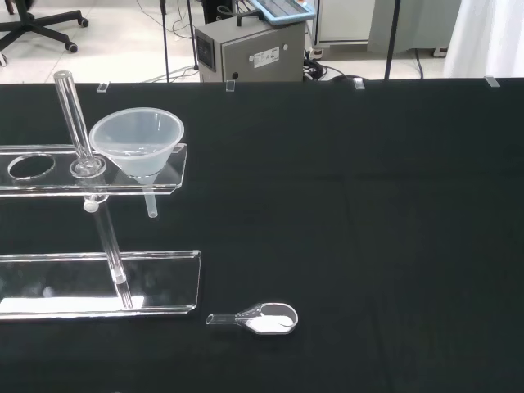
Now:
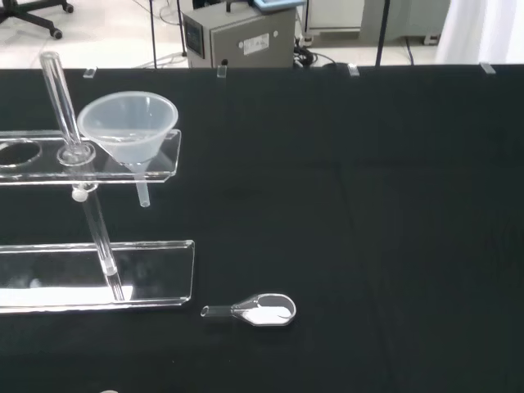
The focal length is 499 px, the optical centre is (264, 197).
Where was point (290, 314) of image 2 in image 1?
[292, 323]
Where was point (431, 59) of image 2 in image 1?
[440, 72]
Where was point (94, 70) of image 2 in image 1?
[107, 85]
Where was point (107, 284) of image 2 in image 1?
[117, 292]
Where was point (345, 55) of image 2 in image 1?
[354, 67]
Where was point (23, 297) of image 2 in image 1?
[36, 304]
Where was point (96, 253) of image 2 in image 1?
[106, 262]
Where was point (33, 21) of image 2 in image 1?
[49, 35]
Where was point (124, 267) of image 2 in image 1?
[133, 276]
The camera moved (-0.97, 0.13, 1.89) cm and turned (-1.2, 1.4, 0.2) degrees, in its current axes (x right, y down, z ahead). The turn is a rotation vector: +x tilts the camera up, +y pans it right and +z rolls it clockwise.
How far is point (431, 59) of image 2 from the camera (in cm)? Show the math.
Match in image 1: (440, 72)
Lens distortion: small
Corrected for the turn = (440, 72) rotated by (1.2, -1.4, -0.2) degrees = (427, 61)
Parallax in x = 427 - 431 = -4 px, too small to triangulate
Estimated depth ~ 225.0 cm
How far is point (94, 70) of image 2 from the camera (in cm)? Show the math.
Match in image 1: (107, 85)
Lens distortion: small
Corrected for the turn = (107, 85) rotated by (1.2, -1.4, -0.2) degrees = (92, 74)
Parallax in y = 74 - 70 = 4 px, too small to triangulate
Estimated depth ~ 100.5 cm
